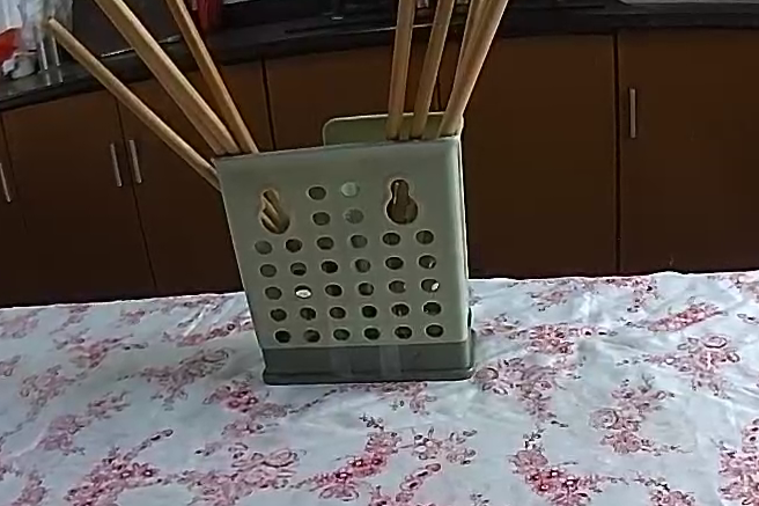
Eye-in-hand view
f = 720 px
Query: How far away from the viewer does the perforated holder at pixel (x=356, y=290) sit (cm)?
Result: 39.7 cm from the camera.
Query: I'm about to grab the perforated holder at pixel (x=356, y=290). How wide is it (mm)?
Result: 130 mm, roughly.
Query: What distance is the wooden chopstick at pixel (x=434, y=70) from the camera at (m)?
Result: 0.326 m, roughly.
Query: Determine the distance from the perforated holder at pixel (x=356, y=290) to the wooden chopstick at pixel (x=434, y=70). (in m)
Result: About 0.133 m, straight-line.
